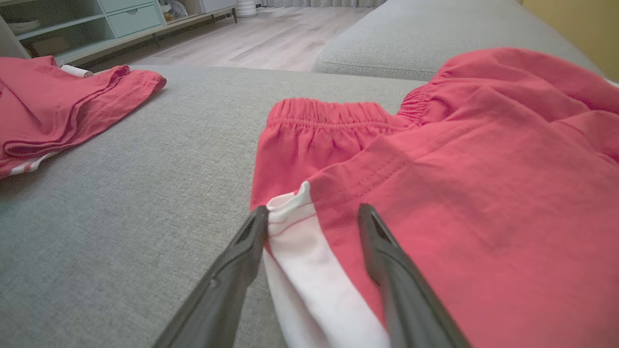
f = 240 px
[INFO] point x=123, y=105 camera distance: 23.3 centimetres
[INFO] the red shorts near x=459, y=193 range from camera: 11.5 centimetres
[INFO] further back: point x=79, y=15 or the elastic waistband near x=329, y=113: point x=79, y=15
[INFO] point x=243, y=32 z distance from camera: 216.3 centimetres
[INFO] Euclidean distance point x=79, y=15 to the red shorts near x=459, y=193: 234.4 centimetres
